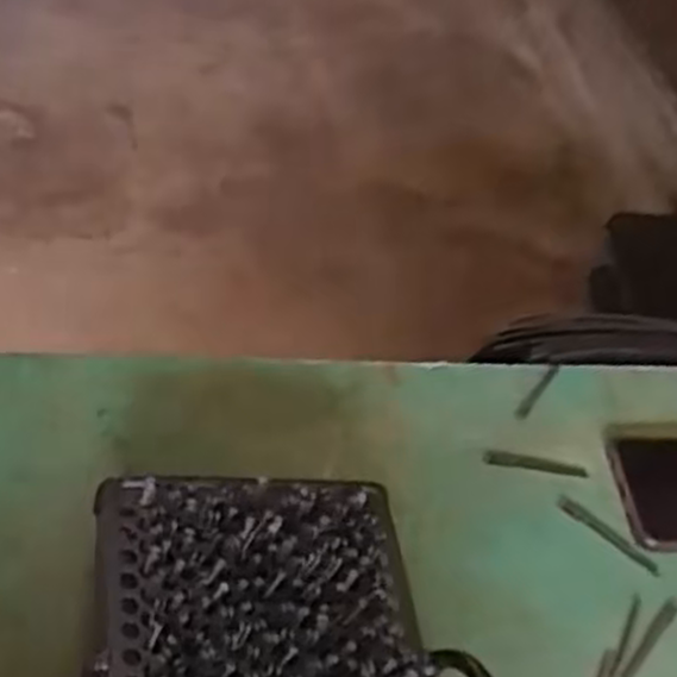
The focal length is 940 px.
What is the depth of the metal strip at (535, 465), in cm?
58.2
